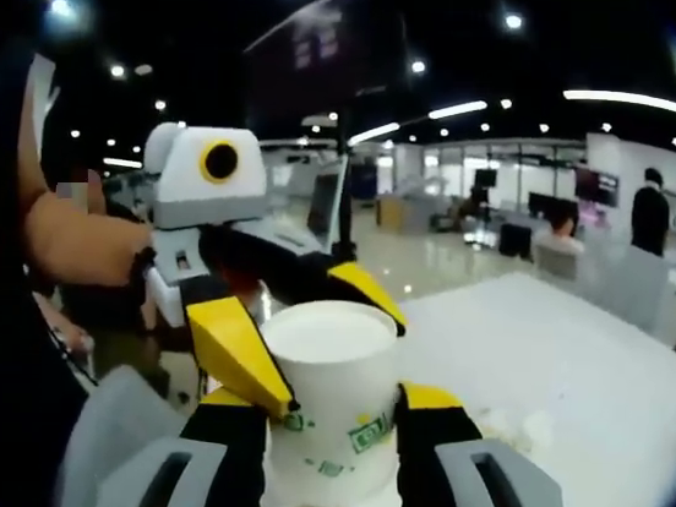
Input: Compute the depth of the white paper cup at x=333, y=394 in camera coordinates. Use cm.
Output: 7.5 centimetres
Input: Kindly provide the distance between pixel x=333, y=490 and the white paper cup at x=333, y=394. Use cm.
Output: 6.0 centimetres
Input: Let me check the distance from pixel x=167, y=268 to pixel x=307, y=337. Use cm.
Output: 8.0 centimetres
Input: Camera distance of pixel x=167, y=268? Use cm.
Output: 10.9 centimetres
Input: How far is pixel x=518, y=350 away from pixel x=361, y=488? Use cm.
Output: 57.0 centimetres
